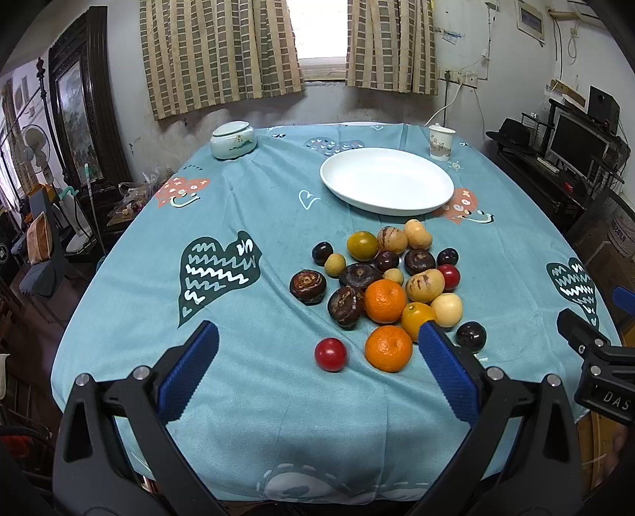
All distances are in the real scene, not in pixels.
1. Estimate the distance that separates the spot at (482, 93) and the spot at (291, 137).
1222 millimeters
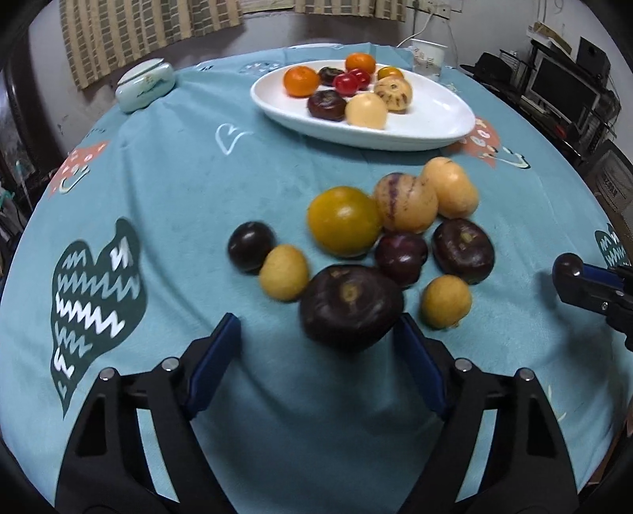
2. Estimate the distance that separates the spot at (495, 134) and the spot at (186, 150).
380 millimeters
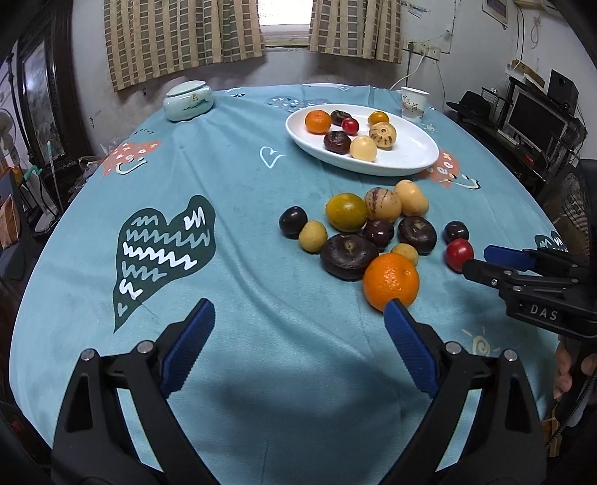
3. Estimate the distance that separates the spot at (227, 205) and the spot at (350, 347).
195 millimeters
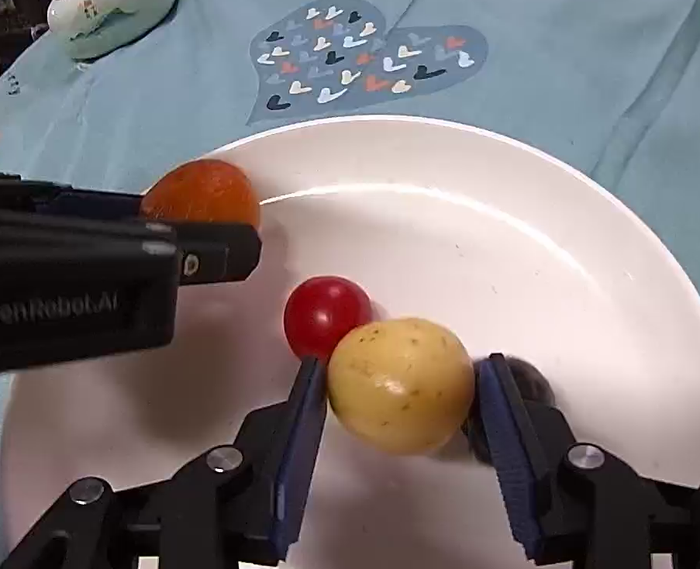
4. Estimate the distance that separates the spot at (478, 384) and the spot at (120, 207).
132 millimeters
